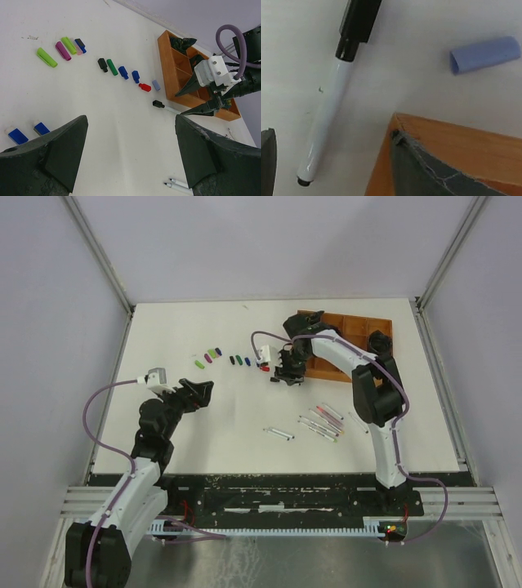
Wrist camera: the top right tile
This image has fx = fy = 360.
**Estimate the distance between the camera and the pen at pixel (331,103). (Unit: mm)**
170 millimetres

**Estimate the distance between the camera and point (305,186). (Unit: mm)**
190 millimetres

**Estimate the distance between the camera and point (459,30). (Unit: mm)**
174 millimetres

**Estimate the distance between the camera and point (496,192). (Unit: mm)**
89 millimetres

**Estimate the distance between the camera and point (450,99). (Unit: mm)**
188 millimetres

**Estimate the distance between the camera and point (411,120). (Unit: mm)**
181 millimetres

